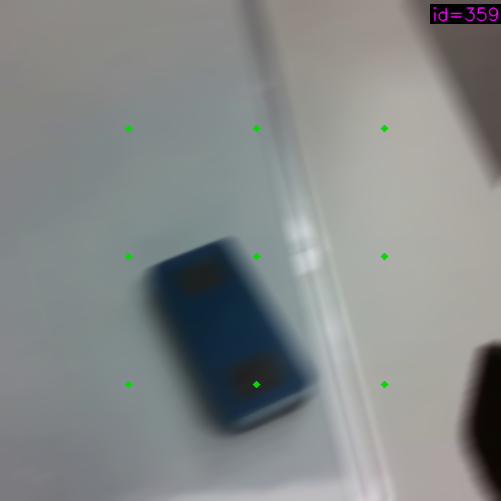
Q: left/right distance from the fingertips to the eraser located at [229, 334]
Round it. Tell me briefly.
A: 2 centimeters right.
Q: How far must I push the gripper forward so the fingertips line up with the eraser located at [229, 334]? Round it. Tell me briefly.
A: 22 centimeters.
